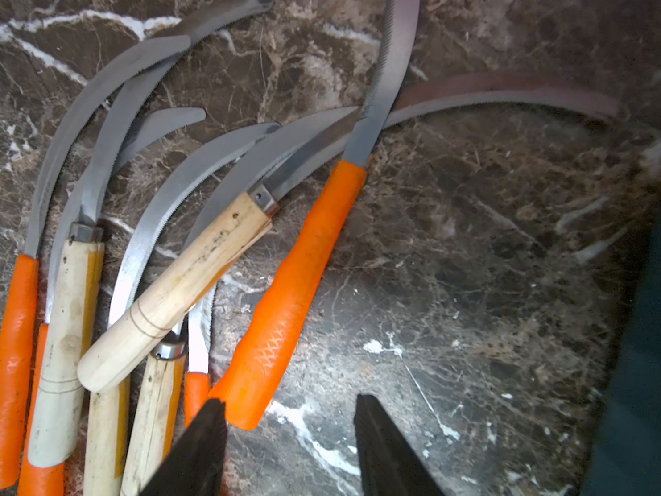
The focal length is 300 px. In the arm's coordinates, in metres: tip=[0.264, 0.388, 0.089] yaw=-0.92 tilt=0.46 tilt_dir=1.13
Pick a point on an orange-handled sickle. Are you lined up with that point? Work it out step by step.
Orange-handled sickle: at (40, 482)
Spot straight below the gripper: (322, 331)
Offset right in the image ≈ -0.181 m
Offset up in the image ≈ -0.104 m
Image right, in the arm's axes = (cos(yaw), sin(yaw)) = (cos(-0.92), sin(-0.92)) = (0.606, -0.796)
Image up, in the arm's axes = (-sin(yaw), cos(yaw)) = (0.796, 0.606)
Move = offset right * image right + offset up * image up = -0.181 * (0.606, -0.796) + (-0.104) * (0.796, 0.606) = (-0.192, 0.081) m
Goal = tip + move = (0.264, 0.388) + (-0.192, 0.081) = (0.072, 0.469) m
Distance to move = sqrt((-0.192)^2 + 0.081^2) = 0.208 m
Lined up (within 0.02 m)? 0.208 >= 0.02, so no
